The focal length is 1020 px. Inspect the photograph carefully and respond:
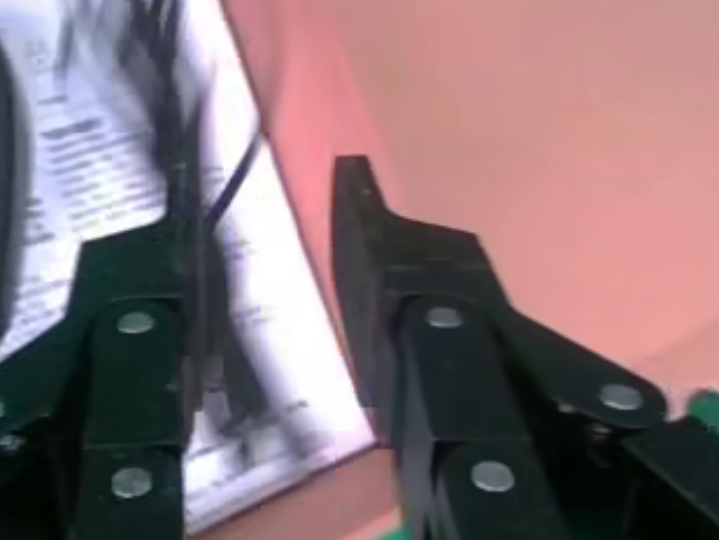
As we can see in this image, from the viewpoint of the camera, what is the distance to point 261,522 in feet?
1.102

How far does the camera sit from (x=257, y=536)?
329 millimetres

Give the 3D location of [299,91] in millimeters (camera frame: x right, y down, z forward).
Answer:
(-21, -60, 339)

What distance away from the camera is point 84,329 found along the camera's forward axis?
0.354ft

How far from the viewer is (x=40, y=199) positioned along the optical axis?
0.321m

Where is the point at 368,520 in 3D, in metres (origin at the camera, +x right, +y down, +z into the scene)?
(0.001, 0.078, 0.331)

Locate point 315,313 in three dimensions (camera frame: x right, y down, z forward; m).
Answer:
(-0.017, 0.015, 0.369)

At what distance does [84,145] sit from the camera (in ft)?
1.086

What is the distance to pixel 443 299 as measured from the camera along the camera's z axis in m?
0.117

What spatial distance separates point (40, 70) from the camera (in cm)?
32.5

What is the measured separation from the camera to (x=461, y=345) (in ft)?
0.355

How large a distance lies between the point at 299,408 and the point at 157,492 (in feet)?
0.904

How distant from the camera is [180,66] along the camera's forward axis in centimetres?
35.3

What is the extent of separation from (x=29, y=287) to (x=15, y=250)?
0.058 ft

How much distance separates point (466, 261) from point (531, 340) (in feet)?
0.055
